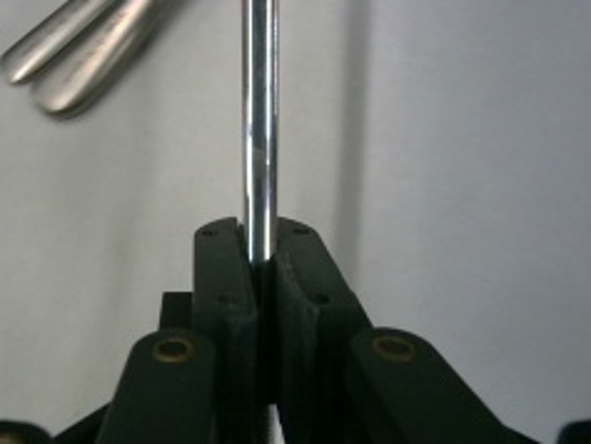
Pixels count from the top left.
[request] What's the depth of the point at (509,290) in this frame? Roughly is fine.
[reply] I'd estimate 16 cm.
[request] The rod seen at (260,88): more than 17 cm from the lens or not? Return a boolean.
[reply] false
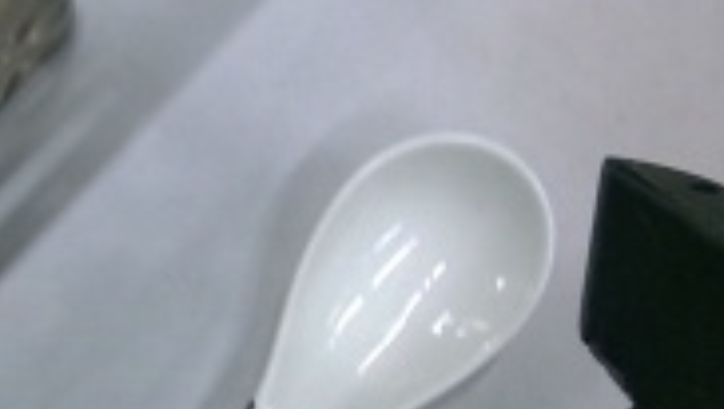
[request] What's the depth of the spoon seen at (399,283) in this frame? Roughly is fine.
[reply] I'd estimate 18 cm.
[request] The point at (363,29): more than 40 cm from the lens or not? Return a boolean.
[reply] false
